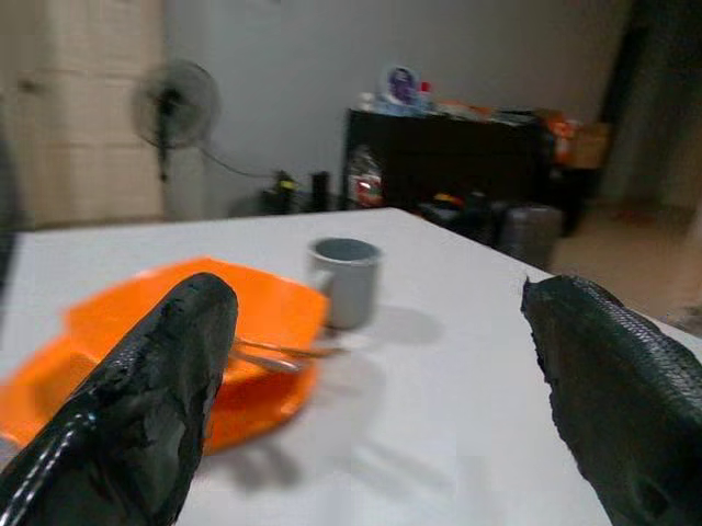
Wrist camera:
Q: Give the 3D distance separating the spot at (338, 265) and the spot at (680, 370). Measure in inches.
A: approx. 15.4 in
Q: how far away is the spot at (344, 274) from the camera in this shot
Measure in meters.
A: approx. 0.454 m
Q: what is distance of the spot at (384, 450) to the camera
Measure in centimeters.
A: approx. 32.9 cm
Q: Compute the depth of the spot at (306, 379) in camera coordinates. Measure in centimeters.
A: approx. 36.2 cm
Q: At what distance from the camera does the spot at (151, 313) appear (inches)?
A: approx. 2.9 in
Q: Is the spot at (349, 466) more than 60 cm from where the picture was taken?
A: no
